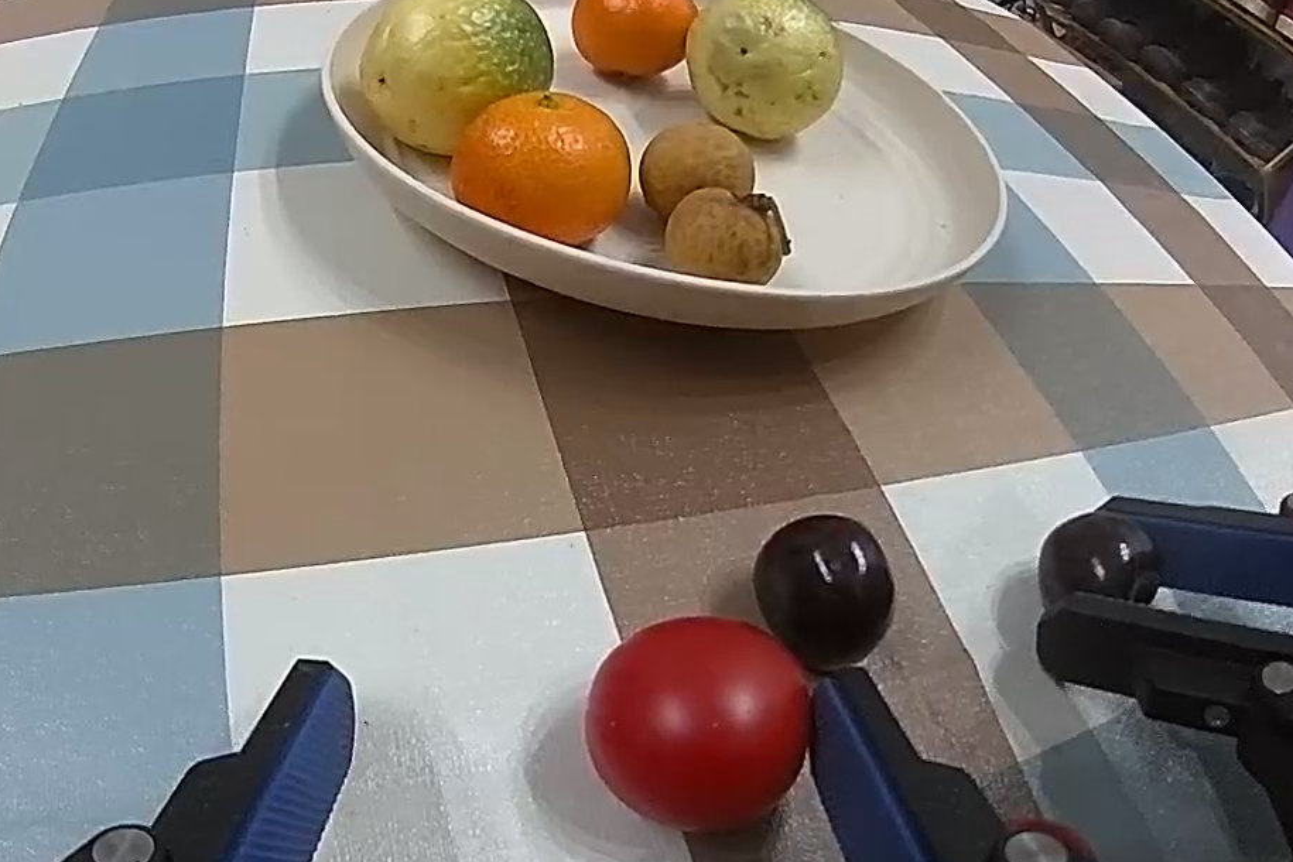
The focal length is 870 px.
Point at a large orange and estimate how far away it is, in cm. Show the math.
Position in the image: (536, 161)
Endpoints: (465, 131), (628, 192)
Span in the image = √((628 - 465)² + (192 - 131)²) = 174 px
Actual span ≈ 4.5 cm
Distance from the camera = focal length · actual span / span in the image = 870 · 4.5 / 174 = 22.5 cm
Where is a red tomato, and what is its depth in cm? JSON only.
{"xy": [701, 703], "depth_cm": 12.2}
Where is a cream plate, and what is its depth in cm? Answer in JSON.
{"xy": [889, 192], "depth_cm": 28.8}
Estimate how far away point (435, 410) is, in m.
0.197
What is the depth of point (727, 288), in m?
0.188
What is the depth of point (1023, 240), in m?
0.296
